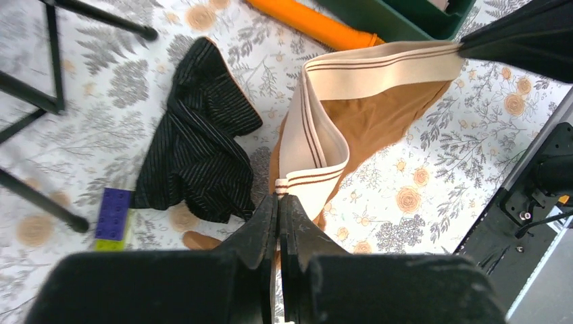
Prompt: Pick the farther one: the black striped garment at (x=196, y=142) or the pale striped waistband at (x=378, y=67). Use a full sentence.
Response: Measured from the camera, the farther of the black striped garment at (x=196, y=142) and the pale striped waistband at (x=378, y=67) is the black striped garment.

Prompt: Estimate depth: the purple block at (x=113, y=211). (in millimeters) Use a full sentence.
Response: The camera depth at the purple block at (x=113, y=211) is 358 mm.

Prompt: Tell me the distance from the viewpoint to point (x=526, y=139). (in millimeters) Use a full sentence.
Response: In this image, the depth of point (x=526, y=139) is roughly 489 mm.

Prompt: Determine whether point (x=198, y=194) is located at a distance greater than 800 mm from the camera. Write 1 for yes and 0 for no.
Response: 0

